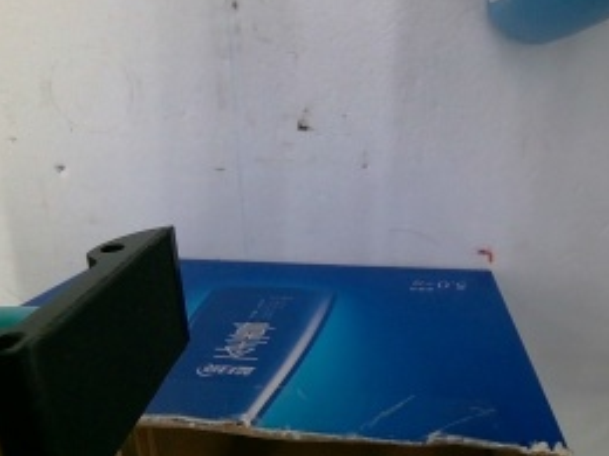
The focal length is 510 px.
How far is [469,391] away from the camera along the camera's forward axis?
0.182 m

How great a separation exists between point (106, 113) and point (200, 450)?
0.658ft

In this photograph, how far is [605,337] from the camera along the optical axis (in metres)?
0.302

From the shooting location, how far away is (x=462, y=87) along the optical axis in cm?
28.0

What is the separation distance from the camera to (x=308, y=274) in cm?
30.7

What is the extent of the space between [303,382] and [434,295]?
105 mm

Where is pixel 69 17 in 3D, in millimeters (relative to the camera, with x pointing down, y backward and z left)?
(-120, -312, 132)

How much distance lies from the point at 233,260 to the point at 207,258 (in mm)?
17

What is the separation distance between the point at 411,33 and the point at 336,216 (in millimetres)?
114

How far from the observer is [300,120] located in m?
0.302

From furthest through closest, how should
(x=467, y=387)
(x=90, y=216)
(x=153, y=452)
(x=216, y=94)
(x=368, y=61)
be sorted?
(x=90, y=216) > (x=216, y=94) > (x=368, y=61) > (x=153, y=452) > (x=467, y=387)

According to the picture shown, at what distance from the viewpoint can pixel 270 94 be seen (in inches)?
11.88

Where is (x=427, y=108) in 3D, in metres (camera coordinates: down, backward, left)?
(-0.069, -0.287, -0.071)

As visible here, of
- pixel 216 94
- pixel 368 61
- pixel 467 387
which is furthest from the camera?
pixel 216 94

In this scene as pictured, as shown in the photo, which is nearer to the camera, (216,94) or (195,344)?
(195,344)

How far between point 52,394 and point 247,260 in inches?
10.40

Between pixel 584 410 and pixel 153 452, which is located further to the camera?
pixel 584 410

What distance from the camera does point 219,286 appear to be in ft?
0.958

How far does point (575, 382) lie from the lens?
31.3 centimetres

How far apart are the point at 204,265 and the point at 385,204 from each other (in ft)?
0.388

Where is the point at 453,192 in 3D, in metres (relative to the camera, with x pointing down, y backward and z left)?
(-0.021, -0.296, -0.089)

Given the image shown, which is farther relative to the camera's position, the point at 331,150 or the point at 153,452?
the point at 331,150

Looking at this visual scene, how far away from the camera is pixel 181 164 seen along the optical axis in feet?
1.061
